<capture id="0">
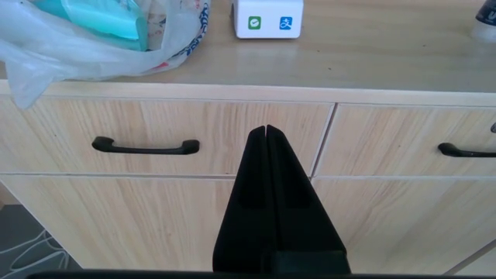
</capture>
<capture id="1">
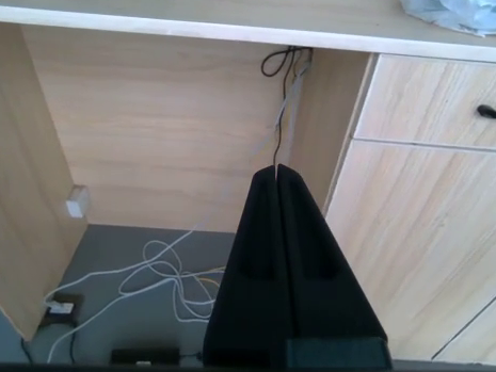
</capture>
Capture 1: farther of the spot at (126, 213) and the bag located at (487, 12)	the spot at (126, 213)
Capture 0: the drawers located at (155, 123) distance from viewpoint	31.2 cm
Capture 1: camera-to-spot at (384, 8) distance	50.4 cm
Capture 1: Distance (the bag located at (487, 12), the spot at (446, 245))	46.7 cm
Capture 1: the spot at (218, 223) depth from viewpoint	144.4 cm
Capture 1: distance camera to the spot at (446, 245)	73.1 cm
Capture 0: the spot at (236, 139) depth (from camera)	33.1 cm
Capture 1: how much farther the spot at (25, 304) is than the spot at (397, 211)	41.3 cm
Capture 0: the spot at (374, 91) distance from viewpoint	28.3 cm
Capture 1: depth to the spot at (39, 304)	116.0 cm
